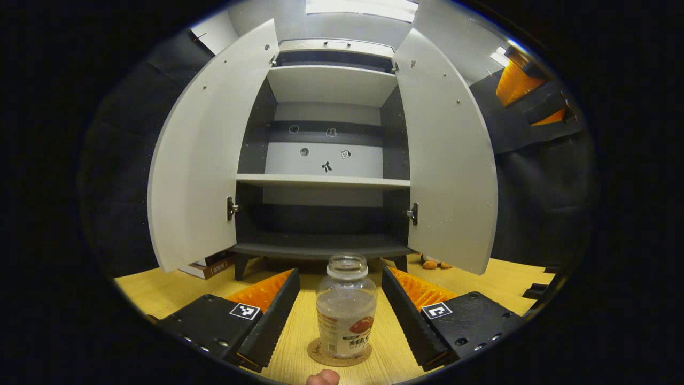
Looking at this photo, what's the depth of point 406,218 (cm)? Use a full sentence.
In this image, the depth of point 406,218 is roughly 43 cm.
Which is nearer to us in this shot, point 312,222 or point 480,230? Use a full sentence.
Weighing point 312,222 against point 480,230 for camera distance, the nearer is point 480,230.
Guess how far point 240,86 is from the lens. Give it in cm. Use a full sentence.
The range from the camera to point 240,86 is 27 cm.
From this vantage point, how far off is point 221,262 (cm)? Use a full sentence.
The depth of point 221,262 is 39 cm.
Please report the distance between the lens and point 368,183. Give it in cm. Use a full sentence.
Point 368,183 lies at roughly 39 cm from the camera.
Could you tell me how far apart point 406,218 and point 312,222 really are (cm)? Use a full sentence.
As the crow flies, point 406,218 to point 312,222 is 34 cm.
